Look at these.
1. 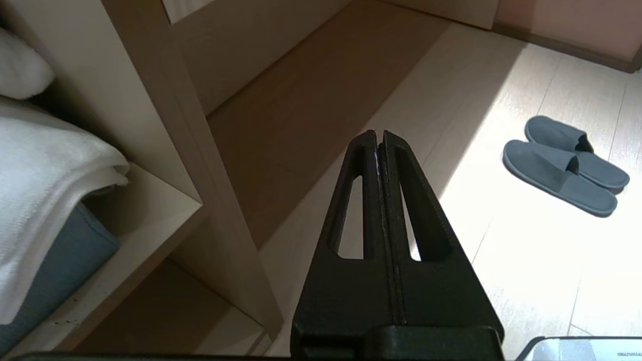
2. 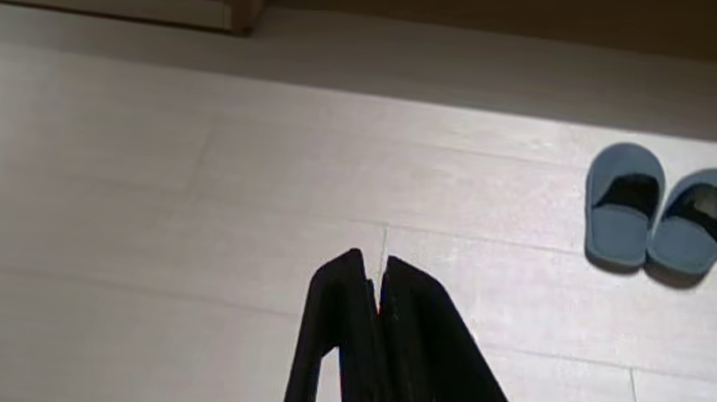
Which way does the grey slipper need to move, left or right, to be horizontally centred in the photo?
Left

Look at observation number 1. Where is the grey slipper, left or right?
Right

